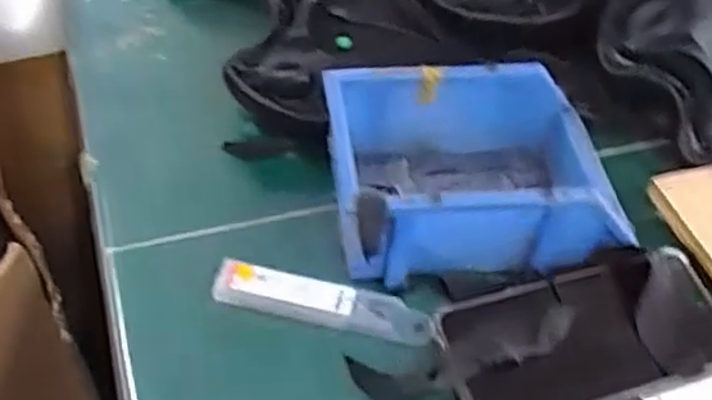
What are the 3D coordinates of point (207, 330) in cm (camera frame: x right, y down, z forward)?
(-8.6, 7.5, 47.6)

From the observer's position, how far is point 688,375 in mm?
460

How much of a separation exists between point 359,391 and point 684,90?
0.31 meters

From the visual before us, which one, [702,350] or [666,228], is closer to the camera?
[702,350]

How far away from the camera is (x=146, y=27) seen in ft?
2.23

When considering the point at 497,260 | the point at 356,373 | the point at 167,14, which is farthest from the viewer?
the point at 167,14

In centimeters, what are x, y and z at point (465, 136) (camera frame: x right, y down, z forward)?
(7.4, -4.3, 56.1)

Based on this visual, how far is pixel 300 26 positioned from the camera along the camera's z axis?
1.886 feet

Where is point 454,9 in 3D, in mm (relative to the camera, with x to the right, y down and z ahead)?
(70, -135, 584)

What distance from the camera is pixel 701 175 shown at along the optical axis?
55.0 cm

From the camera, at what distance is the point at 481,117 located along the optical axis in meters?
0.55

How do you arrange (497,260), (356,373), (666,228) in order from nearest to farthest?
(356,373) < (497,260) < (666,228)

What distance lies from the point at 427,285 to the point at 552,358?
3.39 inches

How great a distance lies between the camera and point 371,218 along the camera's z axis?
45.4cm

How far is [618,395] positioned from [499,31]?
283 millimetres

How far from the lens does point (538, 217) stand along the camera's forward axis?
1.553 feet

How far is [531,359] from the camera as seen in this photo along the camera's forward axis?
0.45 meters

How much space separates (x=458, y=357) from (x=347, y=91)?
0.603ft

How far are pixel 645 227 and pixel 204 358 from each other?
1.018ft

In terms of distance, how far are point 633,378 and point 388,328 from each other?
0.14m

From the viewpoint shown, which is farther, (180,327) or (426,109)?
(426,109)

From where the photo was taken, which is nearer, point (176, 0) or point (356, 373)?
point (356, 373)

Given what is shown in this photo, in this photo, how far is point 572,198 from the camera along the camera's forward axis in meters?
0.46
